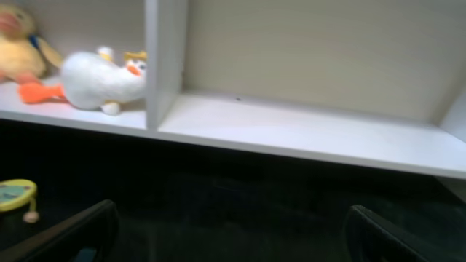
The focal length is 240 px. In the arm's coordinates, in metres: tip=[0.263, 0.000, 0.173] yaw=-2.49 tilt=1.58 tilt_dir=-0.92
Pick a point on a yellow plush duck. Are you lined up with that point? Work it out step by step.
Yellow plush duck: pixel (23, 46)
Spot straight below the gripper: below the image
Offset right in the image ≈ -0.323 m
Offset up in the image ≈ 0.300 m
Image right, in the arm's axes = (cos(yaw), sin(yaw)) = (cos(-2.49), sin(-2.49)) = (-0.795, -0.606)
Image up, in the arm's axes = (-sin(yaw), cos(yaw)) = (0.606, -0.795)
Move = offset right · image right + offset up · image up = -0.323 · (-0.795, -0.606) + 0.300 · (0.606, -0.795) = (0.439, -0.043) m
Goal = tip + move = (0.263, 0.000) + (0.439, -0.043) = (0.702, -0.043) m
Length of the move = √(0.439² + (-0.043)²) = 0.441 m
Lined up (within 0.02 m)? 0.441 ≥ 0.02, so no
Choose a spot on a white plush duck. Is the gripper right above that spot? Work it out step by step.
White plush duck: pixel (103, 86)
Spot straight below the gripper: below the image
Offset right in the image ≈ -0.168 m
Offset up in the image ≈ 0.222 m
Image right, in the arm's axes = (cos(yaw), sin(yaw)) = (cos(-2.49), sin(-2.49)) = (-0.795, -0.606)
Image up, in the arm's axes = (-sin(yaw), cos(yaw)) = (0.606, -0.795)
Move = offset right · image right + offset up · image up = -0.168 · (-0.795, -0.606) + 0.222 · (0.606, -0.795) = (0.268, -0.075) m
Goal = tip + move = (0.263, 0.000) + (0.268, -0.075) = (0.531, -0.075) m
Length of the move = √(0.268² + (-0.075)²) = 0.278 m
Lined up (within 0.02 m)? 0.278 ≥ 0.02, so no
